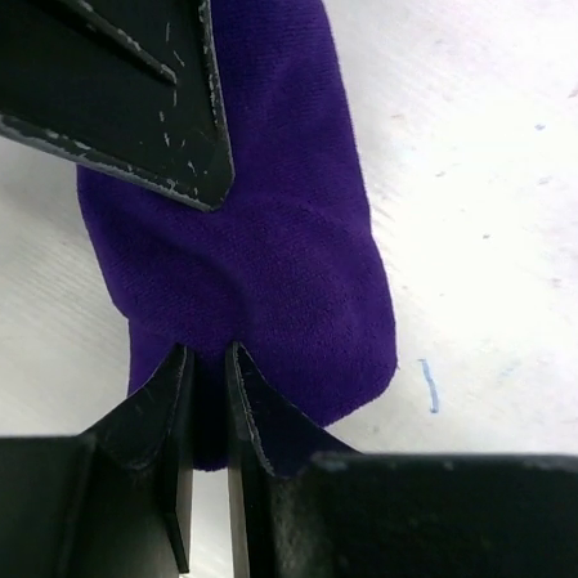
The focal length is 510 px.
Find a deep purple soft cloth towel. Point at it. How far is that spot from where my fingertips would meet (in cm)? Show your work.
Where the fingertips would meet: at (210, 354), depth ≈ 14.9 cm
Deep purple soft cloth towel: at (277, 272), depth ≈ 14.5 cm
Forward = object depth - fingertip depth = 14.5 - 14.9 = -0.4 cm
Right of the fingertips ≈ 1.9 cm
Down from the fingertips ≈ -2.4 cm
Straight-line distance = √(forward² + right² + down²) = √((-0.4)² + 1.9² + (-2.4)²) = 3.1 cm
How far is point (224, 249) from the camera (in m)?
0.143
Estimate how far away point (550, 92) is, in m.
0.203
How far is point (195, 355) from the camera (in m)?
0.139
